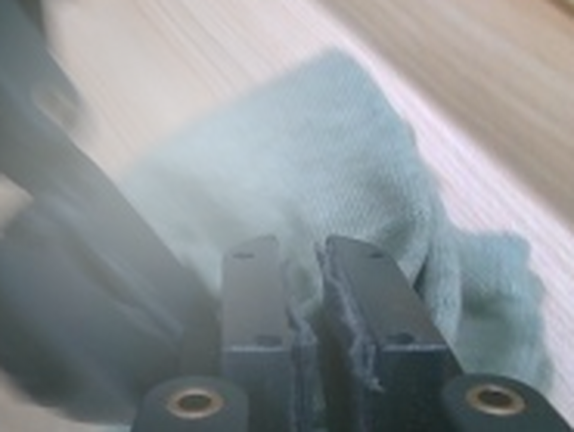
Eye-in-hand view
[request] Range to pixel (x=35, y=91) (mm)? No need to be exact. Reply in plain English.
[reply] I'd say 94 millimeters.
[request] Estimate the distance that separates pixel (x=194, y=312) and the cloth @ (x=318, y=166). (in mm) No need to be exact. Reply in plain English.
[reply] roughly 29 millimeters
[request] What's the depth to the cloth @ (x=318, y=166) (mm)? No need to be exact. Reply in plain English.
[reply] The cloth @ (x=318, y=166) sits about 103 millimeters away.
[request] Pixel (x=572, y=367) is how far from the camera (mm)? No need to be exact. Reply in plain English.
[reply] That's 130 millimeters.
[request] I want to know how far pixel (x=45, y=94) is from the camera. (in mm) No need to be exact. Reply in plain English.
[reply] Estimated at 96 millimeters.
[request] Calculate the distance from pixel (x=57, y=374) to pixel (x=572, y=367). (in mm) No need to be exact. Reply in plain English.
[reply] Best guess: 95 millimeters.
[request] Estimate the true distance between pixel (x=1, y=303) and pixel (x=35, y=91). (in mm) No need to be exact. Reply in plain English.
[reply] About 31 millimeters.
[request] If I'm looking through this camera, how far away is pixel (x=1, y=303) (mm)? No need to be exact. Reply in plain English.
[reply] I'd estimate 83 millimeters.
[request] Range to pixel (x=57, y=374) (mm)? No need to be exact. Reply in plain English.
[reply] Roughly 87 millimeters.
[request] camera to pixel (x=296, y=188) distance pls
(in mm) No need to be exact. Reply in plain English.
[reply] It's 103 millimeters away.
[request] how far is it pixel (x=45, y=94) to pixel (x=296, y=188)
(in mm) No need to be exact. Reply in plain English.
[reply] I get 39 millimeters.
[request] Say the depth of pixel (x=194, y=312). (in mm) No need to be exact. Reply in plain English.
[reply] 92 millimeters from the camera.
